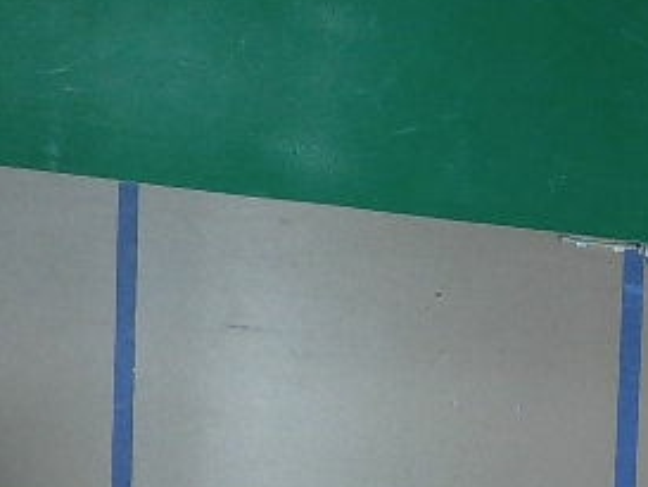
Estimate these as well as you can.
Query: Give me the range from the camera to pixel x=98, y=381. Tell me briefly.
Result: Roughly 0.572 m from the viewpoint.
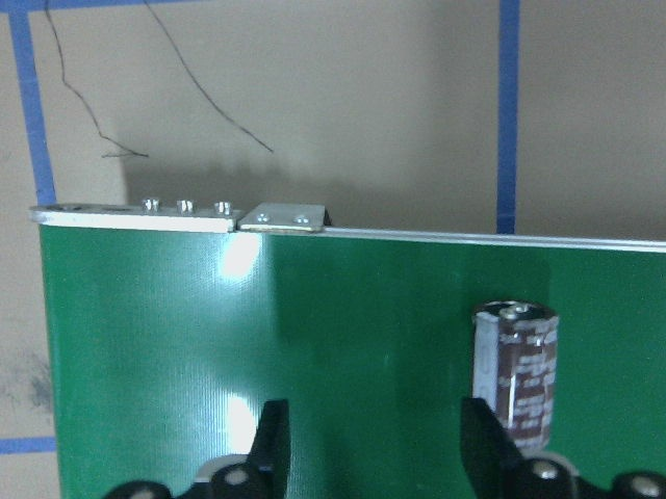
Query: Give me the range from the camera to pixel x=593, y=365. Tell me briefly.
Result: Roughly 0.198 m from the viewpoint.
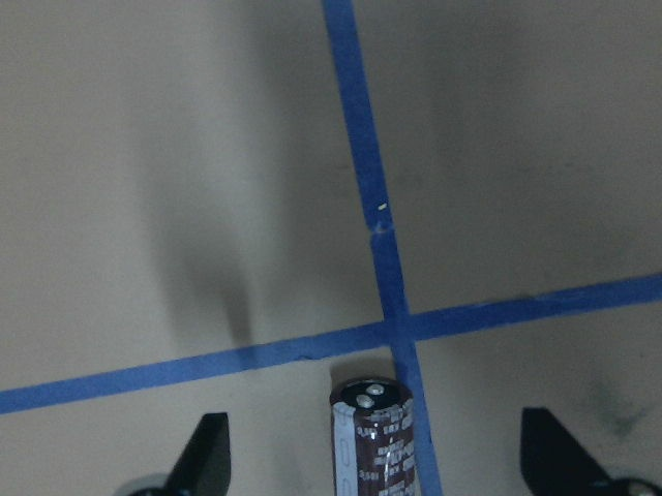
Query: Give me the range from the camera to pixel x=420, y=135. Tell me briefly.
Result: Roughly 0.174 m from the viewpoint.
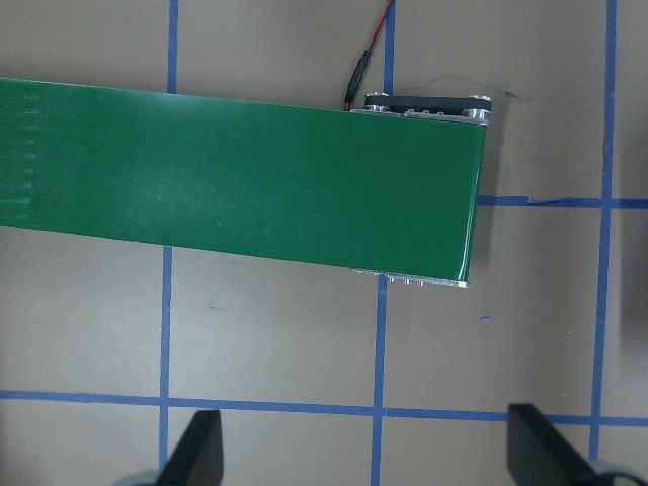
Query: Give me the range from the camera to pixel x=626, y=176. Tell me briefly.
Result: Roughly 0.513 m from the viewpoint.
